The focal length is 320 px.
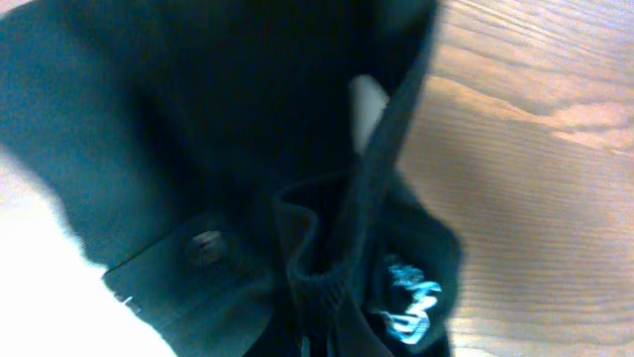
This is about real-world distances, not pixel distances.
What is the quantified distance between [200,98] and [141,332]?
122 mm

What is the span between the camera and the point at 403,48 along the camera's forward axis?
214 millimetres

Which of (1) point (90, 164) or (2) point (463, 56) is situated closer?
(1) point (90, 164)

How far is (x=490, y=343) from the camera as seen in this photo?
22.8 centimetres

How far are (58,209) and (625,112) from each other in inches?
17.43

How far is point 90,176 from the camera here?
0.469 feet

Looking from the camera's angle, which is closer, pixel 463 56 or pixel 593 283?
pixel 463 56

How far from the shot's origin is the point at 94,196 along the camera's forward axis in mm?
144

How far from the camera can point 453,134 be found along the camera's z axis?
0.758 feet

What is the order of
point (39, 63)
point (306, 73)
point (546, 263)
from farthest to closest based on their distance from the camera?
point (546, 263), point (306, 73), point (39, 63)

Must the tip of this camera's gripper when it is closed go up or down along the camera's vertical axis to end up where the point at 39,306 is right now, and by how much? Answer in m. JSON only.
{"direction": "down", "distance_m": 0.025}

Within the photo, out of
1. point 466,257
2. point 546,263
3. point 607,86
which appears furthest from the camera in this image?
point 607,86

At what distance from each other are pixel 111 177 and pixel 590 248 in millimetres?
354

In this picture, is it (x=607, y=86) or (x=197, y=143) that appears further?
(x=607, y=86)

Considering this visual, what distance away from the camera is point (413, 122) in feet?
0.72

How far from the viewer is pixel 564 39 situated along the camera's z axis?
0.28 m

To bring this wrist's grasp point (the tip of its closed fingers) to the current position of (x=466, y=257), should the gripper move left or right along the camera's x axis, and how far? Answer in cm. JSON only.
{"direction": "right", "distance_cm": 10.8}

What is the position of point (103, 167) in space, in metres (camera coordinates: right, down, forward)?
(-0.096, -0.004, 0.145)

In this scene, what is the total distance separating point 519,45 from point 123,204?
11.94 inches

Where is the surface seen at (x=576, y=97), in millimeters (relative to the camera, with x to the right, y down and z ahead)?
(228, -69, 276)

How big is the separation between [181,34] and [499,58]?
0.760 feet

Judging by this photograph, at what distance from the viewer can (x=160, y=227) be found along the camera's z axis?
0.15m

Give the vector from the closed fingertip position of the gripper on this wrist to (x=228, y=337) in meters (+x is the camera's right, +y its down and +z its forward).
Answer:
(-0.042, 0.044, 0.062)

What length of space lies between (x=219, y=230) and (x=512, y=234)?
215mm

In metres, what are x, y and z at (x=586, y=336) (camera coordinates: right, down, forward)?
(0.222, 0.130, 0.259)

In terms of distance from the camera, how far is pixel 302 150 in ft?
0.61

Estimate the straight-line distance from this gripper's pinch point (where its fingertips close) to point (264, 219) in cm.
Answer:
8.3
